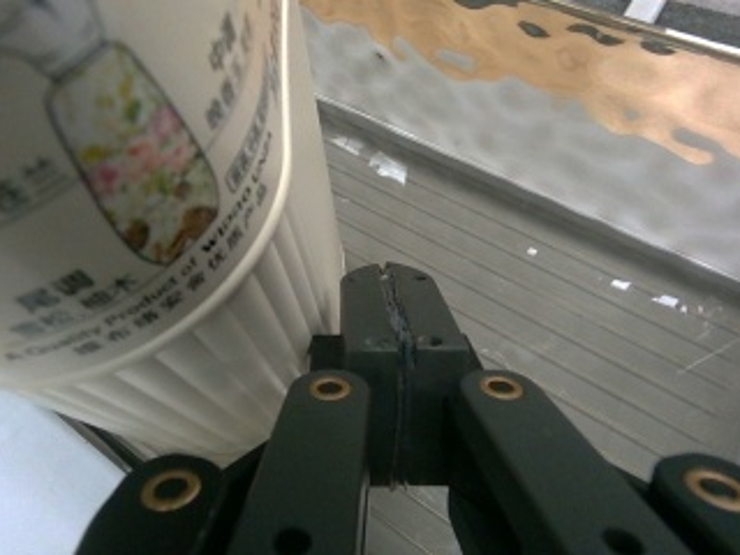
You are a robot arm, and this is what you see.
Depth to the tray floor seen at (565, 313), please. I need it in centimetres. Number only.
17.6

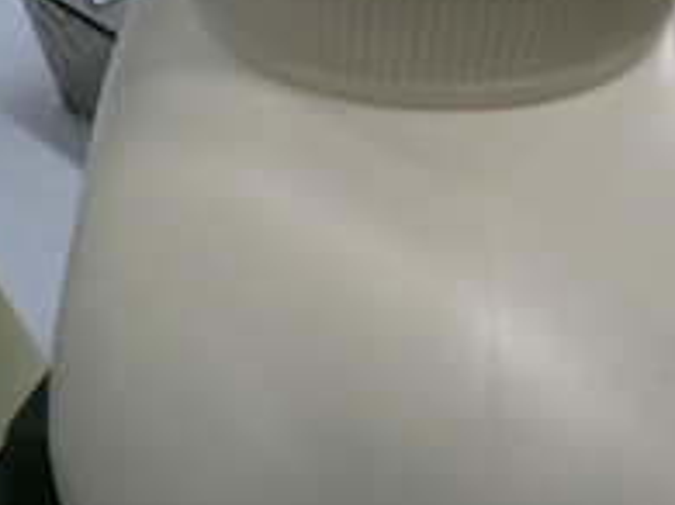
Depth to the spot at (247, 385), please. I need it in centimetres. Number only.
6.0

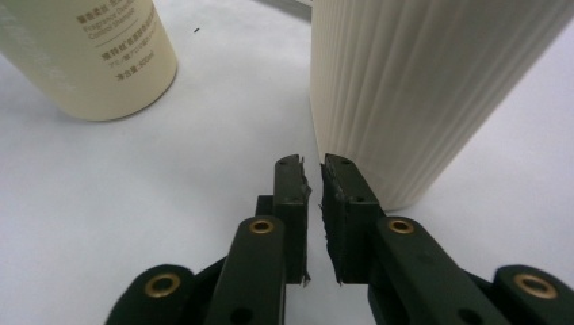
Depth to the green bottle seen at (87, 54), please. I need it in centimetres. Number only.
13.6

